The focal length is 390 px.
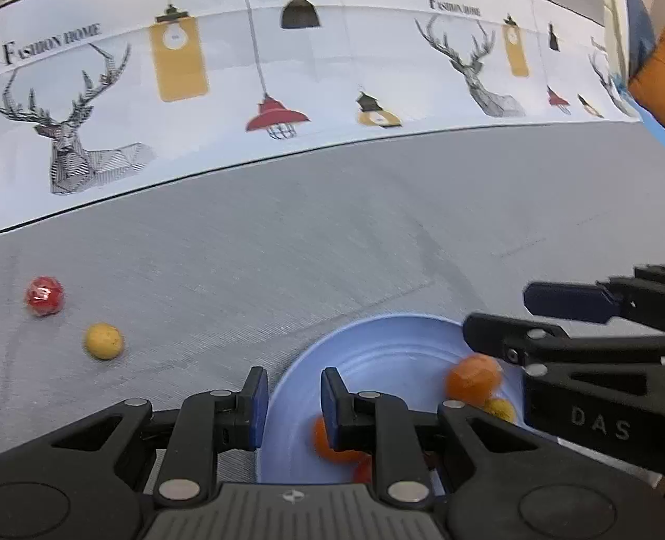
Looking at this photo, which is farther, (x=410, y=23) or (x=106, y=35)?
(x=410, y=23)

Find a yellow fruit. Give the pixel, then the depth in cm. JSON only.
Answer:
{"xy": [103, 340], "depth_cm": 22.9}

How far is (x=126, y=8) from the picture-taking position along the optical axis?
0.343 metres

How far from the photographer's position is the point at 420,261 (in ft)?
1.111

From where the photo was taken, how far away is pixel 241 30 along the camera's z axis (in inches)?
16.40

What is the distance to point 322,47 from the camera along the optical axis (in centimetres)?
46.7

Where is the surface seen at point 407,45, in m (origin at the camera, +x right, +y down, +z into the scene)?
(0.121, -0.343, 0.520)

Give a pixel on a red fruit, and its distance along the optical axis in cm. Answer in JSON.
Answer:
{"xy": [44, 296], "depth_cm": 23.6}

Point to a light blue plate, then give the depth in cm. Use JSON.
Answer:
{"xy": [376, 346], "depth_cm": 26.4}

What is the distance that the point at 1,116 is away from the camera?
12.37 inches

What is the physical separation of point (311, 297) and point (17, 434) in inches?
9.65

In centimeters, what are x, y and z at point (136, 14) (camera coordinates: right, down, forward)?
(-22.8, -31.5, 35.3)

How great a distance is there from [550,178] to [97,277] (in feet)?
1.811

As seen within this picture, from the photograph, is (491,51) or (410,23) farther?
(491,51)

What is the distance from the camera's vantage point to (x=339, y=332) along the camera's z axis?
0.821 ft

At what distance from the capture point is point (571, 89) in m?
0.711

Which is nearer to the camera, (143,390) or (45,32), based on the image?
(143,390)

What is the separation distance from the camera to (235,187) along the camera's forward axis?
37.2 centimetres

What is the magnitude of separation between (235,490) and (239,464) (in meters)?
0.174

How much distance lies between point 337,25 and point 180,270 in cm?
40.2
